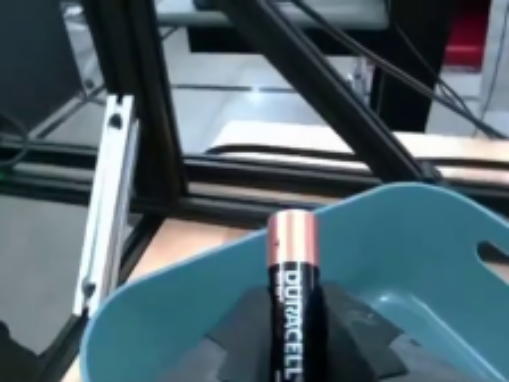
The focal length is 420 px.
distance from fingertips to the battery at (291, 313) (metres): 0.018
